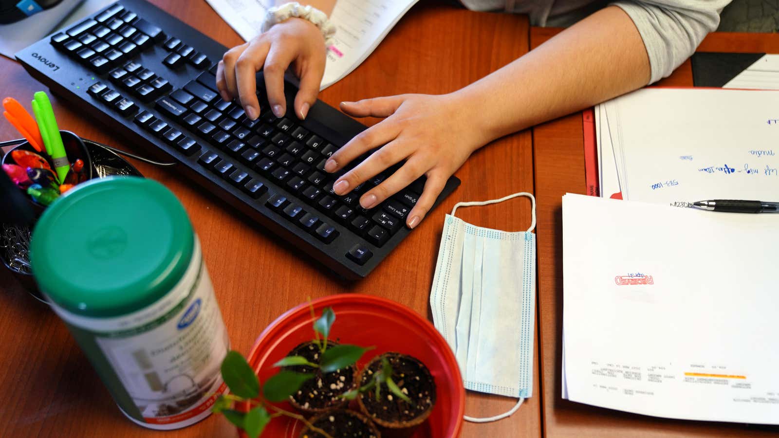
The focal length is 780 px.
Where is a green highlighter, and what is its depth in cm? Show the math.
Pixel: (50, 134)
Opposite edges: (37, 91), (64, 180)
Size in the image = sqrt((64 - 37)**2 + (180 - 91)**2) = 93 px
True size ~ 8.0 cm
Depth = focal length * true size / size in the image = 780 * 8.0 / 93 = 67.1 cm
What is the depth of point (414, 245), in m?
0.754
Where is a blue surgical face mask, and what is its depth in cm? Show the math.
Pixel: (488, 303)
Opposite edges: (477, 202), (498, 418)
Size in the image = sqrt((498 - 477)**2 + (418 - 202)**2) = 217 px
True size ~ 20.0 cm
Depth = focal length * true size / size in the image = 780 * 20.0 / 217 = 71.9 cm
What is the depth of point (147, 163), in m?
0.806
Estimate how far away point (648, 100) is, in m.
0.873
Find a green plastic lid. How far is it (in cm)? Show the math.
Pixel: (111, 246)
Opposite edges: (33, 273), (189, 220)
Size in the image = sqrt((189 - 33)**2 + (273 - 220)**2) = 165 px
True size ~ 10.4 cm
Depth = focal length * true size / size in the image = 780 * 10.4 / 165 = 49.2 cm
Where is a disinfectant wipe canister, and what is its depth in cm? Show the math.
Pixel: (136, 296)
Opposite edges: (82, 184), (192, 422)
Size in the image = sqrt((192 - 82)**2 + (422 - 184)**2) = 262 px
True size ~ 17.0 cm
Depth = focal length * true size / size in the image = 780 * 17.0 / 262 = 50.6 cm
